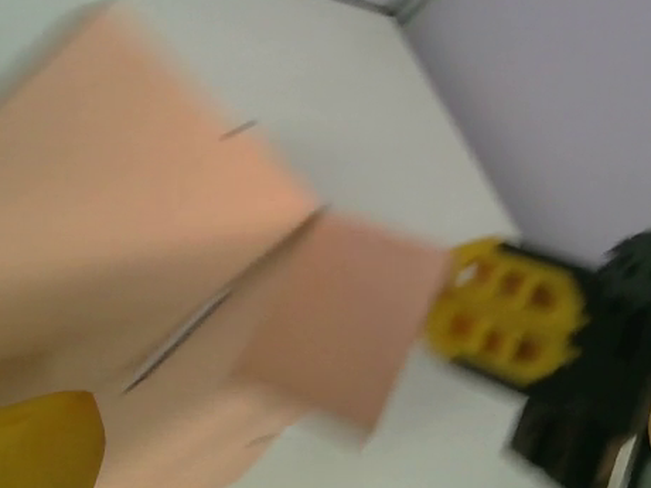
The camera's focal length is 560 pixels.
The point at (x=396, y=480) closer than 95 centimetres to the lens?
yes
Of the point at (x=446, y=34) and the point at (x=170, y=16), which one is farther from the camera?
the point at (x=446, y=34)
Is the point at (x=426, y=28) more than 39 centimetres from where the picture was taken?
yes
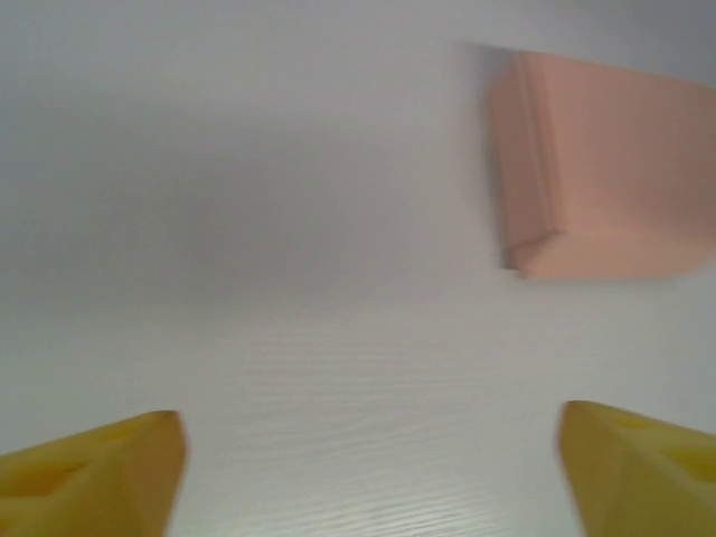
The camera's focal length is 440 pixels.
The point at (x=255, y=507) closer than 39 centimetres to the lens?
yes
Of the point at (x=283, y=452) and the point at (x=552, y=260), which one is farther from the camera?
the point at (x=552, y=260)
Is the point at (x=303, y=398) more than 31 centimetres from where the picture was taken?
no
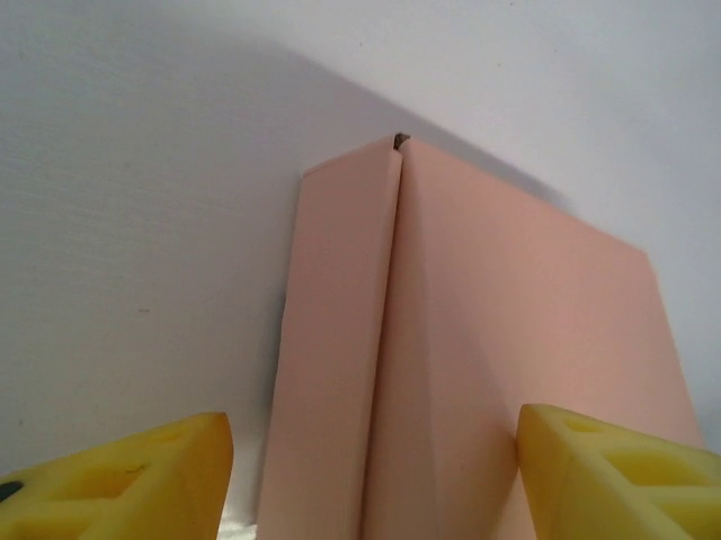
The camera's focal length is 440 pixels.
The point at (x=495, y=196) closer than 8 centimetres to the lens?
no
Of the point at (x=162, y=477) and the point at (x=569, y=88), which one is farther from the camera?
the point at (x=569, y=88)
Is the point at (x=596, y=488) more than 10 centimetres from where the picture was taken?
no
